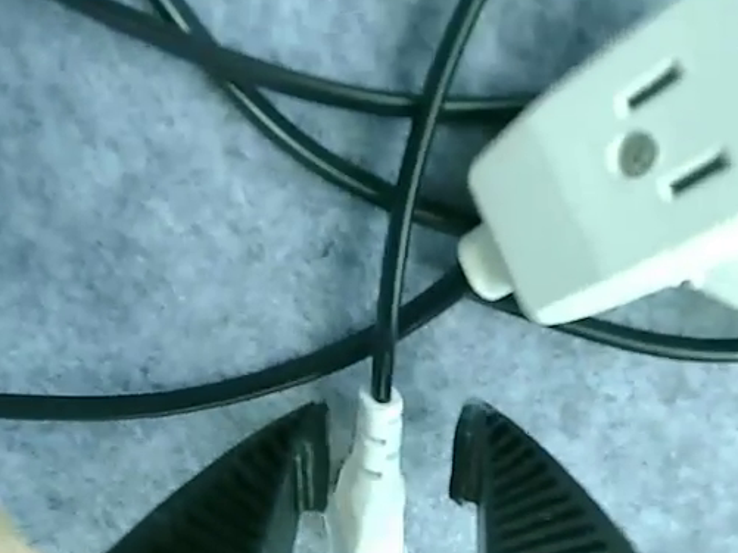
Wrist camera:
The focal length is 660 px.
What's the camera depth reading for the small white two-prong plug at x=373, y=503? 11.5 cm.
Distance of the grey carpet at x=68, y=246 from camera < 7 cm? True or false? False.
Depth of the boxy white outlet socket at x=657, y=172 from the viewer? 8.1 cm.
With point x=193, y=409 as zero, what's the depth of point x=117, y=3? -3.0 cm.
